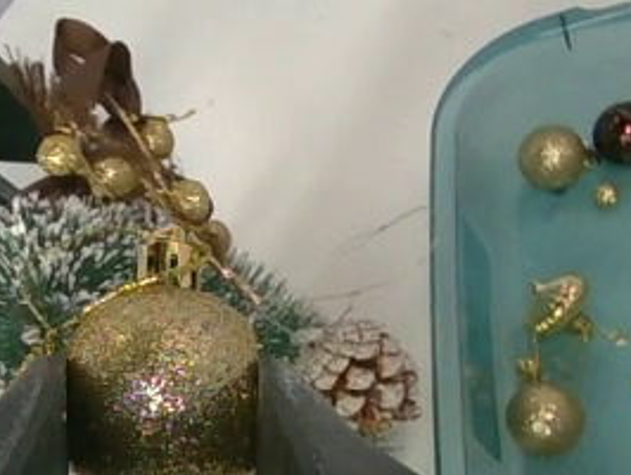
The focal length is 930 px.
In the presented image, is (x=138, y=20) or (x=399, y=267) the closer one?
(x=399, y=267)

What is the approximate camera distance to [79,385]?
137 mm

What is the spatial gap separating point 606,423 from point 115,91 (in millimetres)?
323

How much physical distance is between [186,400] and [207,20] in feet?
2.25

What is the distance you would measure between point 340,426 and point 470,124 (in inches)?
17.97

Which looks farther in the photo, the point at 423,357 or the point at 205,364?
the point at 423,357

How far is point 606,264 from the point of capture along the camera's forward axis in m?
0.55

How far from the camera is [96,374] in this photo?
0.14 metres

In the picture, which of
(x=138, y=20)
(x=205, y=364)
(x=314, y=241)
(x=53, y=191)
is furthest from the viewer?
(x=138, y=20)

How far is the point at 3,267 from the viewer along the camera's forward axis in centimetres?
19.7

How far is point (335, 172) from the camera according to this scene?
0.65m

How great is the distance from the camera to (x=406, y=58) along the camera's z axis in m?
0.69

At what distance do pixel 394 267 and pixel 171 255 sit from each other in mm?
441

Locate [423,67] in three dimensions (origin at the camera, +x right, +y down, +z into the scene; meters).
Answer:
(0.074, -0.120, 0.681)

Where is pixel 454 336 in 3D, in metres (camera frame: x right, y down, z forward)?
(0.066, 0.048, 0.468)

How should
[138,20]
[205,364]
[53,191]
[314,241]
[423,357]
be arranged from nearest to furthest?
[205,364] < [53,191] < [423,357] < [314,241] < [138,20]

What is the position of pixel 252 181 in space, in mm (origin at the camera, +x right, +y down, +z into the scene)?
(-47, -40, 673)

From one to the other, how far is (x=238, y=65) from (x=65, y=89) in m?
0.44

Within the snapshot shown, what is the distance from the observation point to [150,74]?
0.77m

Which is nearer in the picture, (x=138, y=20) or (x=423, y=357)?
(x=423, y=357)

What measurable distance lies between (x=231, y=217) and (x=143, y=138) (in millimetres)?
355

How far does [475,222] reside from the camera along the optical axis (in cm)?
53.9

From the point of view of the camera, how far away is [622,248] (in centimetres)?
55.6
